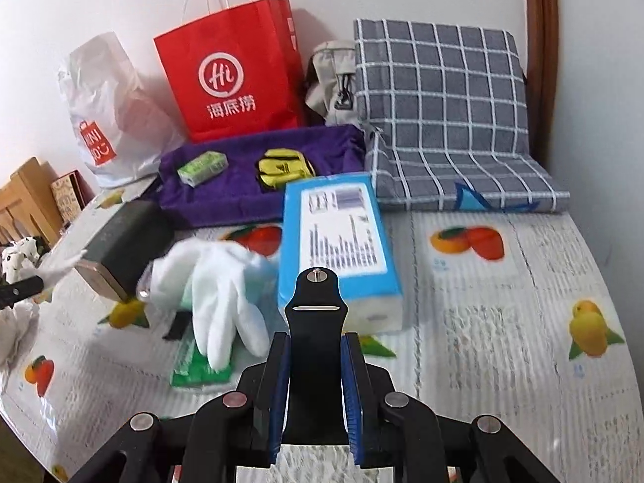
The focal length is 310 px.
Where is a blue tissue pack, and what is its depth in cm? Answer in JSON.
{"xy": [332, 227], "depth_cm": 25.3}
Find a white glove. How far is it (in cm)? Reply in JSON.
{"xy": [211, 278], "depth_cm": 24.2}
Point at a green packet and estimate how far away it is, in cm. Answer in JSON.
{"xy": [192, 370], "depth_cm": 22.9}
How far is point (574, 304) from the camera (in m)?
0.217
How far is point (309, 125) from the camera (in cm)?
53.8
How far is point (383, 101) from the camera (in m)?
0.380
